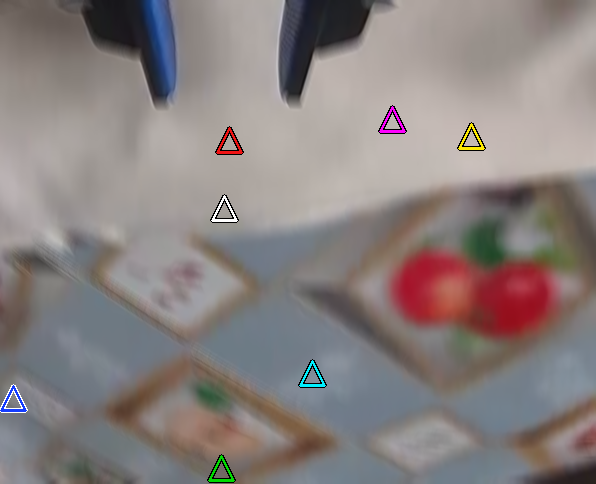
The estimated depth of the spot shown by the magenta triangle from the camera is 15.8 cm.
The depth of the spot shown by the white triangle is 17.3 cm.
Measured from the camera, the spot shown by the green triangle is 38.4 cm away.
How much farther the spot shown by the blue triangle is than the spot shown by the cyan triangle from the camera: 7.9 cm.
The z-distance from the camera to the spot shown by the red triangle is 16.2 cm.
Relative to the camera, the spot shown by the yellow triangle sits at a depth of 15.9 cm.
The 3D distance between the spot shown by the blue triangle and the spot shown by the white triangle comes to 32.1 cm.
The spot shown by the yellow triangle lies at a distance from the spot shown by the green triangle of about 33.4 cm.
